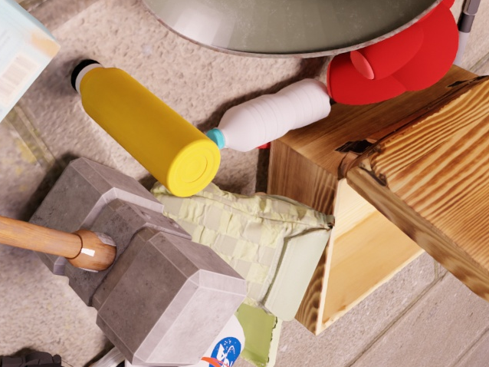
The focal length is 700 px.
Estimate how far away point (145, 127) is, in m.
0.477
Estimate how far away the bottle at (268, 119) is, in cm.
67.6
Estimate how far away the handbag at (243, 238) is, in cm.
67.8
